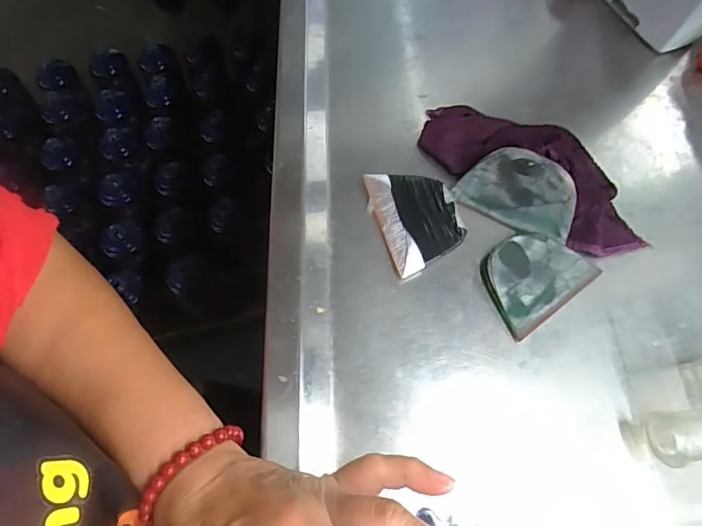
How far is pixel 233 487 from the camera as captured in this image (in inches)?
9.18

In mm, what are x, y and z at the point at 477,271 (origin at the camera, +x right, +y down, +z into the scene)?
(90, 6, 365)

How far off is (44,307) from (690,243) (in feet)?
1.48

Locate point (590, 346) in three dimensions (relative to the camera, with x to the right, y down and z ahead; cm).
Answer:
(16.0, 5.6, 35.0)

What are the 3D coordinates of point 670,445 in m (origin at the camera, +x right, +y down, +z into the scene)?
(0.183, 0.105, 0.304)

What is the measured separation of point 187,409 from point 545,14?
1.672 ft

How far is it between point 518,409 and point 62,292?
29.4cm

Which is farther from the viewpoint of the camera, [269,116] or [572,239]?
[269,116]

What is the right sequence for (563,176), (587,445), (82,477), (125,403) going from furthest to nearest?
(563,176)
(587,445)
(125,403)
(82,477)

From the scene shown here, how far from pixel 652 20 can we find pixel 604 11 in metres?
0.05

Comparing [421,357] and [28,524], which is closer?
[28,524]

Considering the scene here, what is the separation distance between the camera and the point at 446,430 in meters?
0.32

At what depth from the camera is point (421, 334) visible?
1.118 ft

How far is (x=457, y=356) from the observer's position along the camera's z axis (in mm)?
336

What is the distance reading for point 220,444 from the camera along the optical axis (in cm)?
25.8

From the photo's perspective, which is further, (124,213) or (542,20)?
(124,213)

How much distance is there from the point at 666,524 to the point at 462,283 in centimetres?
18.2

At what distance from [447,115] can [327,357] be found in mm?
225

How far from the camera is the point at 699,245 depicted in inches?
15.66

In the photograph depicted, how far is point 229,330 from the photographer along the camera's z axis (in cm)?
94.1

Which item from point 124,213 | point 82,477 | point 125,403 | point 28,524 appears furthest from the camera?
point 124,213

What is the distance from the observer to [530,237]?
1.229 ft

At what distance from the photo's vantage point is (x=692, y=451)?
0.30 metres
